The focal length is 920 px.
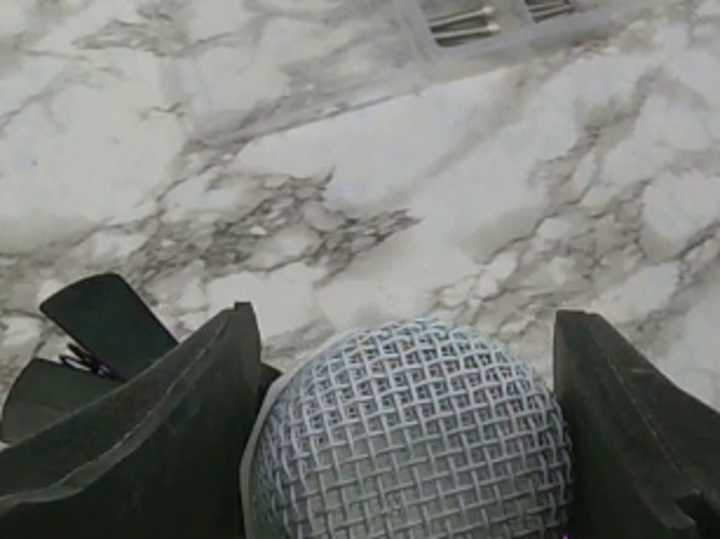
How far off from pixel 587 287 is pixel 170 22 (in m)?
0.293

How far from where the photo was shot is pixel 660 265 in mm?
548

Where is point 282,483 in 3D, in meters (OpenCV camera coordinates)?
(-0.010, 0.028, 0.123)

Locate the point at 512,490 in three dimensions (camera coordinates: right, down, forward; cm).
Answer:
(2.0, 2.9, 12.1)

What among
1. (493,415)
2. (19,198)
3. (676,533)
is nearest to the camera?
(676,533)

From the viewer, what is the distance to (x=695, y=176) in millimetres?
568

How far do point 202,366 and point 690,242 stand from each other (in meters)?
0.492

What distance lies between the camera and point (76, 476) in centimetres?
8.6

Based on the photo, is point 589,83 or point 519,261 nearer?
point 519,261

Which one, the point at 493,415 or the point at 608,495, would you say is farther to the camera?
the point at 493,415

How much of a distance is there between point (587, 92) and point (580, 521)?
1.632ft

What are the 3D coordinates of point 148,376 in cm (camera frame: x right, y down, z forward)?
(-2.5, 1.3, 11.6)

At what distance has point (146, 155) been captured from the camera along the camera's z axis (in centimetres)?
52.6

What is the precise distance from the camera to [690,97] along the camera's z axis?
1.919ft

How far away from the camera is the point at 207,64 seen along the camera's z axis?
54.6 centimetres

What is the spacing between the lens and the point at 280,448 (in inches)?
4.90

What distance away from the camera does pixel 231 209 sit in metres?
0.523

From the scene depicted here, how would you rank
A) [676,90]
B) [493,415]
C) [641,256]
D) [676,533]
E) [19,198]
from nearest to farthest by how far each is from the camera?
1. [676,533]
2. [493,415]
3. [19,198]
4. [641,256]
5. [676,90]

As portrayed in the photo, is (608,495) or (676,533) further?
(608,495)

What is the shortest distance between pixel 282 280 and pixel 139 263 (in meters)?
0.076

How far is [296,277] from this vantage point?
1.694 feet

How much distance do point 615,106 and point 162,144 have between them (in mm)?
281

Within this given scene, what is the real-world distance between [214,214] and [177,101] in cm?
7.2
